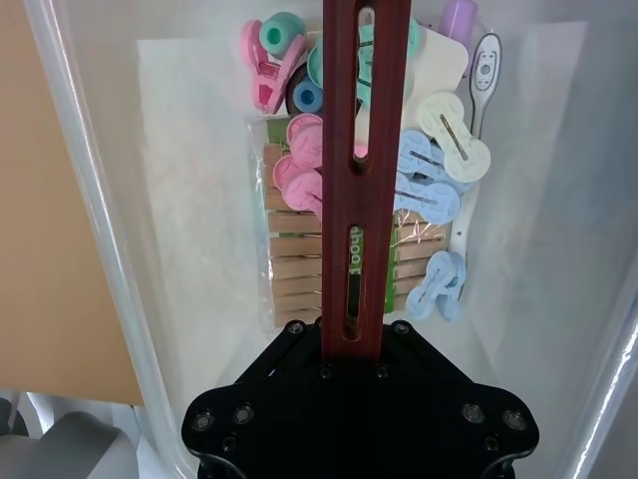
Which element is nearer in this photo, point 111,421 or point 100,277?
point 100,277

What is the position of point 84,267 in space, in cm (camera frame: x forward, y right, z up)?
(40.1, -24.0, -2.9)

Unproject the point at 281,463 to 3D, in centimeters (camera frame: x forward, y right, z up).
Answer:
(9.8, -0.9, -5.6)

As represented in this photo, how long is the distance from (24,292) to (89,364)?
10.6cm

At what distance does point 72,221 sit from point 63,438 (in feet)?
1.024

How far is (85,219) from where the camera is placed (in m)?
0.379

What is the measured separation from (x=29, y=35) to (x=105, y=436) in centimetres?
48.1

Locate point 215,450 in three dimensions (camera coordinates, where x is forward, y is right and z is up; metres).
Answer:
(0.102, -0.026, -0.055)

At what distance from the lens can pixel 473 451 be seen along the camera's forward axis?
100mm

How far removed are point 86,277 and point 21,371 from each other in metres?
0.175

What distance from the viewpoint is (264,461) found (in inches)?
3.89

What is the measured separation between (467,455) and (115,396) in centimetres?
47.7

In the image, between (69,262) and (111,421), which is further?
(111,421)

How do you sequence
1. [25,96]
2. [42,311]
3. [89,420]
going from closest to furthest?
[25,96]
[42,311]
[89,420]

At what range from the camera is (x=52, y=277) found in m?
0.410

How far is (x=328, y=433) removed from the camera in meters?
0.106

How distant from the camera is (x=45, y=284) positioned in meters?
0.415

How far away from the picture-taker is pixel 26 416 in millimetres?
618

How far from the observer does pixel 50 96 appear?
1.101 ft

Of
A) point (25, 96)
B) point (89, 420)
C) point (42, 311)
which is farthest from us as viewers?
point (89, 420)

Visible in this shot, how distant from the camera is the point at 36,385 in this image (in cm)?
47.1

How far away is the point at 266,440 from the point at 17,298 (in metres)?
0.451

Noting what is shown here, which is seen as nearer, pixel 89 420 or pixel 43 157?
pixel 43 157
